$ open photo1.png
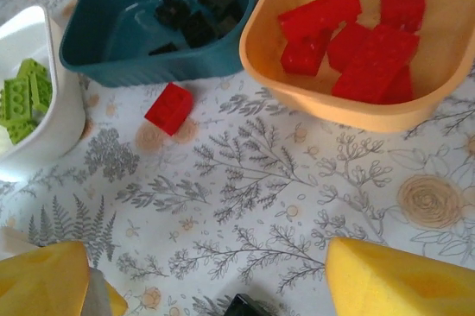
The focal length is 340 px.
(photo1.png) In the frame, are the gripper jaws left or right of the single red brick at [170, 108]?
Right
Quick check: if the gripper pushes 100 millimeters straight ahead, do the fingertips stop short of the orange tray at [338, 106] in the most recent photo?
Yes
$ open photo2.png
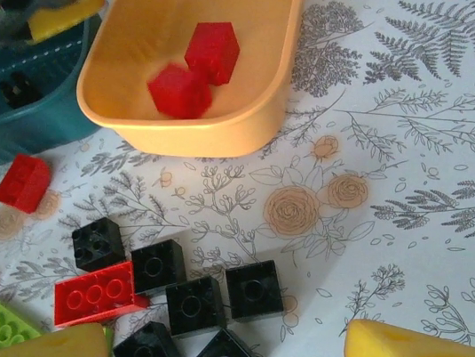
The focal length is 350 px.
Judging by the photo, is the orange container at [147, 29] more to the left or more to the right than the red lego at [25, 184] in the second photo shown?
Right
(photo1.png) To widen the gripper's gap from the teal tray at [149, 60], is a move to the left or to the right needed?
Right
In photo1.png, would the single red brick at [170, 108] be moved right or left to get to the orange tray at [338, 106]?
Right
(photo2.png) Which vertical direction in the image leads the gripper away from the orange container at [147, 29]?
Down
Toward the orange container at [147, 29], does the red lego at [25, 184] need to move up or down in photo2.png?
Up
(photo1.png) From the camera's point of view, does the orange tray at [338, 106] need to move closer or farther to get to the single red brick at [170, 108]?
Farther
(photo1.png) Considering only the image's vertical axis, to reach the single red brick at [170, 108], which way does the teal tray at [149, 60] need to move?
Down
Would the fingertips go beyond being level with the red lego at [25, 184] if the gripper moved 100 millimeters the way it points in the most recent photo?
No
